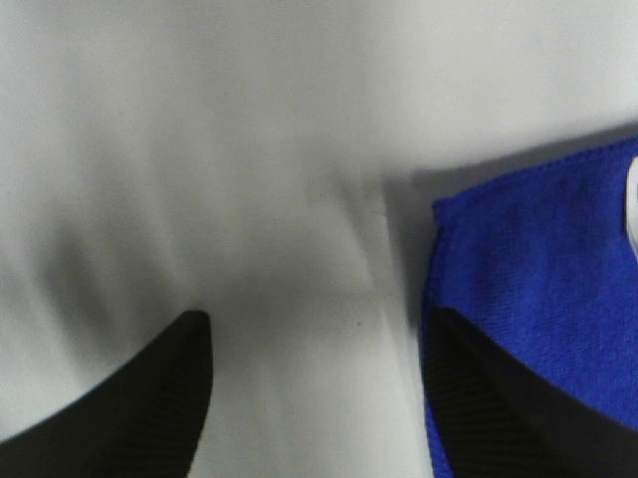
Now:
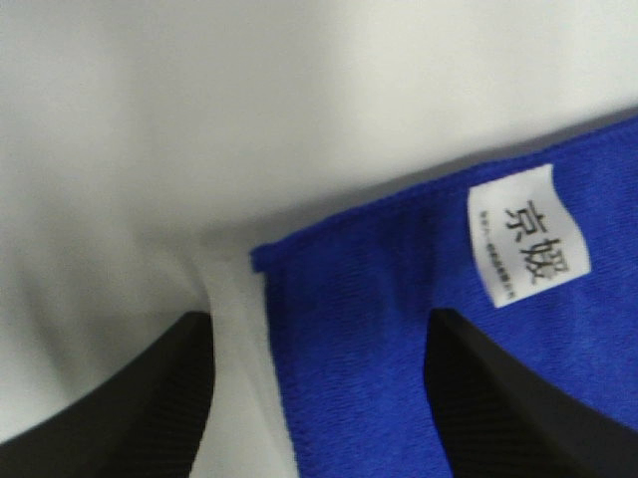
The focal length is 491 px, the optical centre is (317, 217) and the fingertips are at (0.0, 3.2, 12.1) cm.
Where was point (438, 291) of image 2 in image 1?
[584, 261]
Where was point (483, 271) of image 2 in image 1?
[632, 244]
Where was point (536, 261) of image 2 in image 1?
out of view
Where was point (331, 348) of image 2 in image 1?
[472, 309]
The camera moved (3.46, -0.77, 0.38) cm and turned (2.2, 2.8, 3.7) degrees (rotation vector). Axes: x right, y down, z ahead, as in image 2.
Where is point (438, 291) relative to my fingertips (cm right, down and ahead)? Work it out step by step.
In image 1: (584, 261)
Lens distortion: small
With the camera's turn undone = (584, 261) rotated by (-2.2, -2.8, -3.7) degrees = (557, 263)
Shift in x = 557 − 438 = 119 px
Pixels from centre = 557 − 317 = 240 px
Depth = (focal length × move right − pixels from centre × move ahead) / shift = (491 × 3.46 − 240 × 0.38) / 119 = (1698.86 − 91.2) / 119 = 1607.66 / 119 = 13.5 cm
Right of the camera = (x − centre x) × depth / focal length = (438 − 317) × 13.5 / 491 = 3.3 cm
Down from the camera = (y − centre y) × depth / focal length = (291 − 217) × 13.5 / 491 = 2.0 cm
Offset = (right, down, depth) − fingertips = (3.3, 2.0, 13.5) − (0.0, 3.2, 12.1) = (3.3, -1.2, 1.4) cm
Between the fingers? no
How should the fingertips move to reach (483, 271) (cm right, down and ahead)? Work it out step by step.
In image 1: (632, 244)
Lens distortion: small
With the camera's turn undone = (632, 244) rotated by (-2.2, -2.8, -3.7) degrees = (601, 243)
Shift in x = 601 − 483 = 118 px
Pixels from centre = 601 − 317 = 284 px
Depth = (focal length × move right − pixels from centre × move ahead) / shift = (491 × 3.46 − 284 × 0.38) / 118 = (1698.86 − 107.92) / 118 = 1590.94 / 118 = 13.5 cm
Right of the camera = (x − centre x) × depth / focal length = (483 − 317) × 13.5 / 491 = 4.6 cm
Down from the camera = (y − centre y) × depth / focal length = (271 − 217) × 13.5 / 491 = 1.5 cm
Offset = (right, down, depth) − fingertips = (4.6, 1.5, 13.5) − (0.0, 3.2, 12.1) = (4.6, -1.7, 1.4) cm
Between the fingers? no
